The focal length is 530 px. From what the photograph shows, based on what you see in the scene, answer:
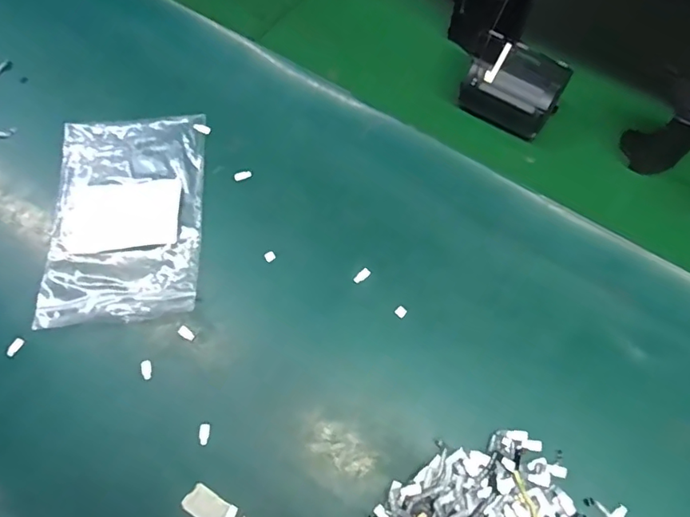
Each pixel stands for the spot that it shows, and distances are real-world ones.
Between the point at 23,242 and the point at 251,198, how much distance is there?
0.502 ft

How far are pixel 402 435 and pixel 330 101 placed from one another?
0.24m

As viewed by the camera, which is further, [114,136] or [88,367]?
[114,136]

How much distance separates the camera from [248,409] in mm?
319

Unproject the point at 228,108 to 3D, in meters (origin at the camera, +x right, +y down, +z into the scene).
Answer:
(-0.086, -0.112, 0.407)

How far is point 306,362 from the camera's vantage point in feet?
1.08

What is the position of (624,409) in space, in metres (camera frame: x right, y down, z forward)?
(0.163, 0.088, 0.297)

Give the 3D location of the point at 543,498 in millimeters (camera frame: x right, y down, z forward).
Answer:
(107, 130, 279)

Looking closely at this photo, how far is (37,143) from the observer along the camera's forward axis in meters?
0.41

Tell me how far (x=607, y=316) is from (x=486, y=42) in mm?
203

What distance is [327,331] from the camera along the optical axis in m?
0.34

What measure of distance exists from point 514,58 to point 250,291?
0.24 m

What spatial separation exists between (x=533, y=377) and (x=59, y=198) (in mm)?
336

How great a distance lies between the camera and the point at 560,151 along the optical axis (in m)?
0.39

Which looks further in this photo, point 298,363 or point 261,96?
point 261,96

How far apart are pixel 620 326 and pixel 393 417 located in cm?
14.8

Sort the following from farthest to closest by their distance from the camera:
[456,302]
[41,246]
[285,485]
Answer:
[41,246] > [456,302] > [285,485]

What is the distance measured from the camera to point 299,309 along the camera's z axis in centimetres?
34.1

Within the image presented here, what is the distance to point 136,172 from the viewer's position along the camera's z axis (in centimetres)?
38.9

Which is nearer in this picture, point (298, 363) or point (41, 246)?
point (298, 363)

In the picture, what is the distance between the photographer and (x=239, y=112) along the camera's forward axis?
1.326 feet

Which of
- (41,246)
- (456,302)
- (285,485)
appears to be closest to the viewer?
(285,485)

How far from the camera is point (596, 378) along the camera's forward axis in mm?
303
